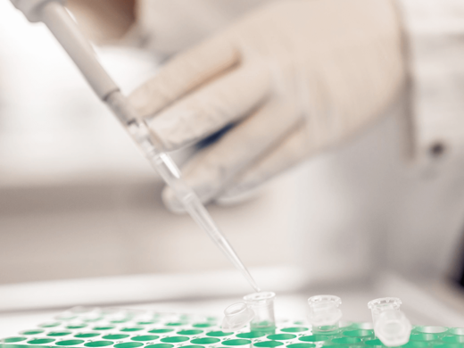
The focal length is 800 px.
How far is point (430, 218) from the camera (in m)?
0.646
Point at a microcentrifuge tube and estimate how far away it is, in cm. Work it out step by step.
Location: (390, 321)
Endpoints: (378, 298), (401, 344)
Span in pixels = √((401 - 378)² + (344 - 298)²) = 51 px
Actual span ≈ 2.0 cm
Depth = focal length · actual span / span in pixels = 800 · 2.0 / 51 = 31.4 cm
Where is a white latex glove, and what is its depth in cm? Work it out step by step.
Location: (277, 87)
Endpoints: (165, 145), (398, 20)
Span in pixels = √((398 - 165)² + (145 - 20)²) = 264 px
Actual span ≈ 15.4 cm
Depth = focal length · actual span / span in pixels = 800 · 15.4 / 264 = 46.7 cm
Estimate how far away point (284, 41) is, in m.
0.478
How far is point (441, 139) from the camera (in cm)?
48.5
